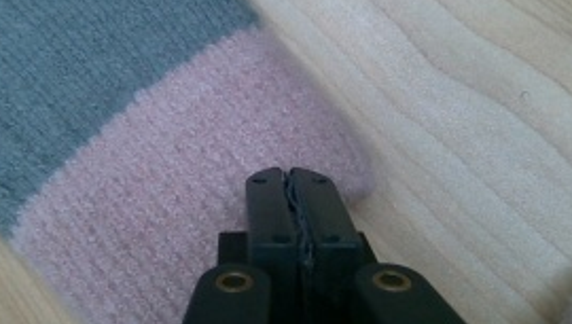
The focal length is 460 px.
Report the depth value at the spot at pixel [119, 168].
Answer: Close to 119mm.
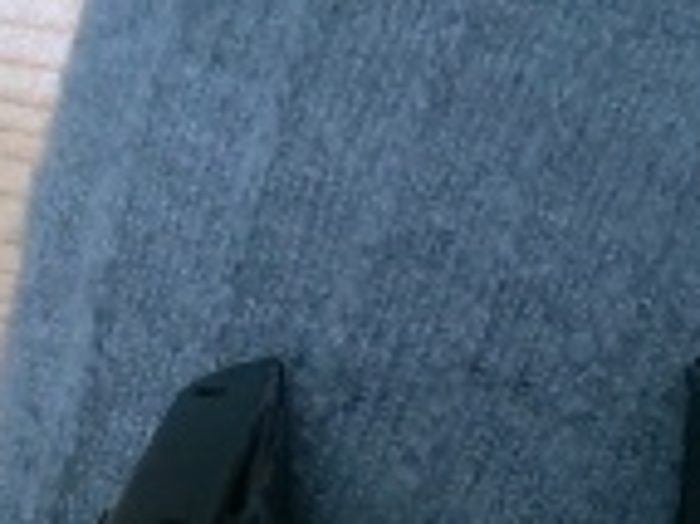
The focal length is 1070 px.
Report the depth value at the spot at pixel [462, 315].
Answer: Close to 93mm.
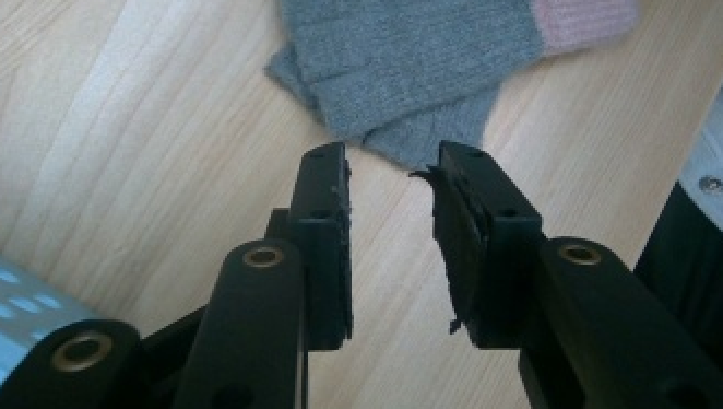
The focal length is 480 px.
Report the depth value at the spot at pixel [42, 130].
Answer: Close to 175mm.
